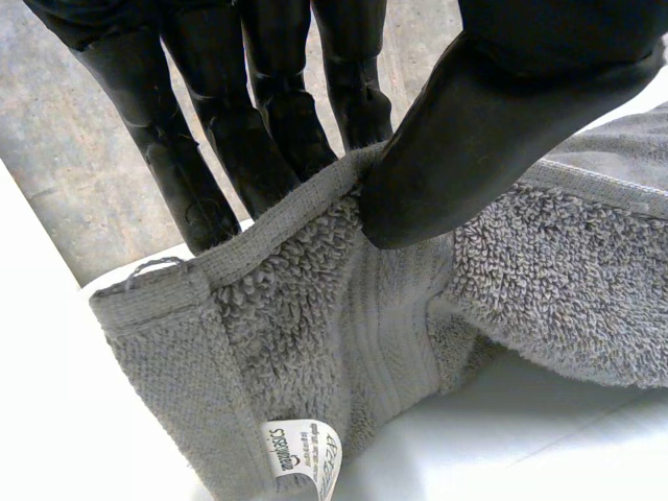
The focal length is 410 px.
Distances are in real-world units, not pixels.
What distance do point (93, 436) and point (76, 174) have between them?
41.9cm

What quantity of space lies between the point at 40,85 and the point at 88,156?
0.324 ft

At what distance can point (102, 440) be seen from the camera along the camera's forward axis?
0.273m

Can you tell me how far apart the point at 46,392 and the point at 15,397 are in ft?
0.121

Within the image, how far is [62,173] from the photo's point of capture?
1.841 ft

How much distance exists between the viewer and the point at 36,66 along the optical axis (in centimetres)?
51.6

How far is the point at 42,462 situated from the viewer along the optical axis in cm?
27.2

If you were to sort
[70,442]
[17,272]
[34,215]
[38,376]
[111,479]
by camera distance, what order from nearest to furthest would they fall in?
[111,479] → [70,442] → [38,376] → [17,272] → [34,215]

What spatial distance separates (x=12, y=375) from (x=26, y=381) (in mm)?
21

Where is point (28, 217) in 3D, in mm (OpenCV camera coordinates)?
(-405, -48, 537)

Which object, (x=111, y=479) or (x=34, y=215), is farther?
(x=34, y=215)

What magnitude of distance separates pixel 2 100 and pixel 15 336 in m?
0.313

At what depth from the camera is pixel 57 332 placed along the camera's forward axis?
0.463 m

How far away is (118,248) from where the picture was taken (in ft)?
2.010

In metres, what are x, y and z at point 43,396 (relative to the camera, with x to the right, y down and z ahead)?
(-0.249, 0.121, 0.346)

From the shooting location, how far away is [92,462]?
0.257 metres

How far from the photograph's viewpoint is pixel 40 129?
1.766 feet

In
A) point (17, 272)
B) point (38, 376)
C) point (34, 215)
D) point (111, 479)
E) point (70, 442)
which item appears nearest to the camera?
point (111, 479)

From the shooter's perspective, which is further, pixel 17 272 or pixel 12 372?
pixel 17 272

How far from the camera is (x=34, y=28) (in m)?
0.504

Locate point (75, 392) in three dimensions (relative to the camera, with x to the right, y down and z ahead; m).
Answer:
(-0.215, 0.115, 0.336)

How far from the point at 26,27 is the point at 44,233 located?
25.8 cm
